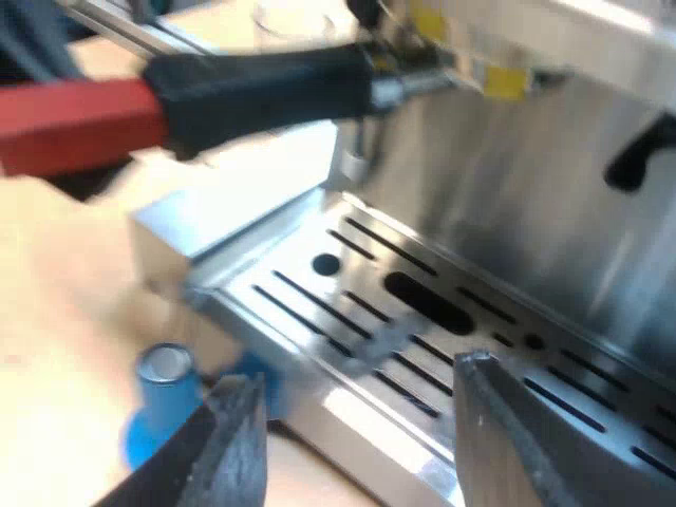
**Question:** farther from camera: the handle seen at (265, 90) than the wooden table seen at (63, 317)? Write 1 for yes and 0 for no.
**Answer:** 0

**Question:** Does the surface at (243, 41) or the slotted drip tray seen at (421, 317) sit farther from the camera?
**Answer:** The surface at (243, 41).

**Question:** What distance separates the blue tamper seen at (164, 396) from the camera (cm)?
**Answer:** 27.4 cm.

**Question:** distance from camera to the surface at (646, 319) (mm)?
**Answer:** 314 mm.

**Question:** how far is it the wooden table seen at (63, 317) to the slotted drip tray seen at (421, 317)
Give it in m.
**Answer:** 0.207 m.

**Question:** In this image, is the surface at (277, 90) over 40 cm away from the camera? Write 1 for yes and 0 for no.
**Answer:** 0

